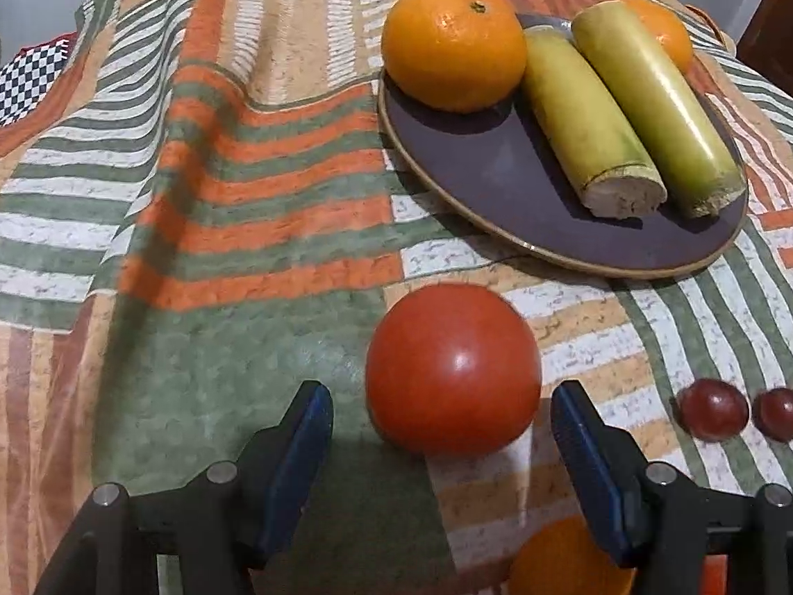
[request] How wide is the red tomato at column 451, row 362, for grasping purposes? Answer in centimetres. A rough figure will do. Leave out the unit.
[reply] 4
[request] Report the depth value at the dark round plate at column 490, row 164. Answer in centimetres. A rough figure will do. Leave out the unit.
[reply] 17
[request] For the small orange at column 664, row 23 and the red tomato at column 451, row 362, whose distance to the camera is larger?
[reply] small orange
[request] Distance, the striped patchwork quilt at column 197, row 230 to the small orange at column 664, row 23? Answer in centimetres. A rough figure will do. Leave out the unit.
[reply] 26
